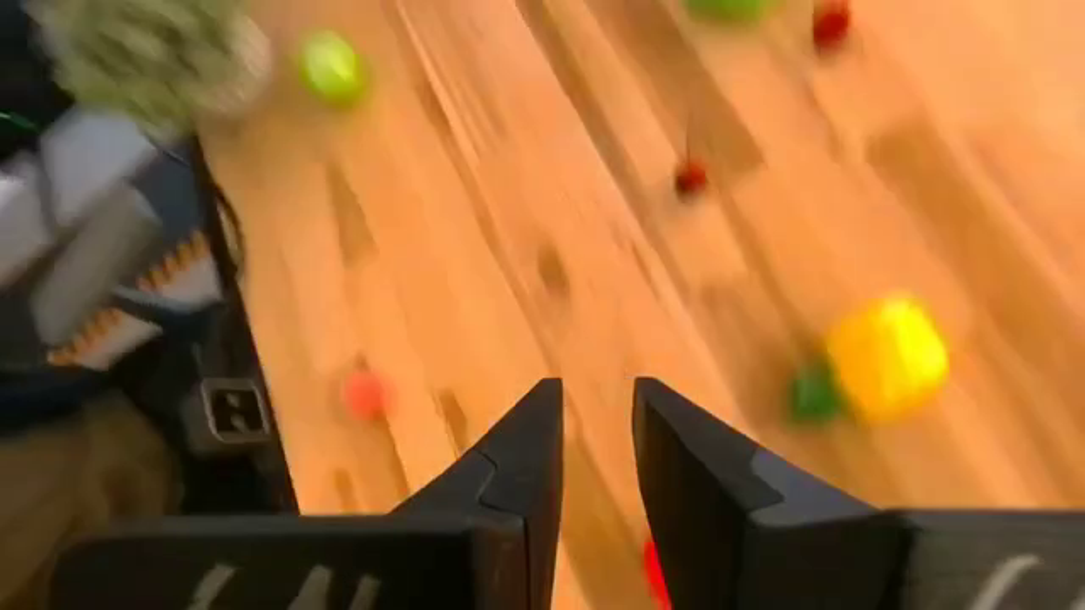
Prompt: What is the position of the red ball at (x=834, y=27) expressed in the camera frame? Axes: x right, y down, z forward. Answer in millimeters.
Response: [167, -165, 320]

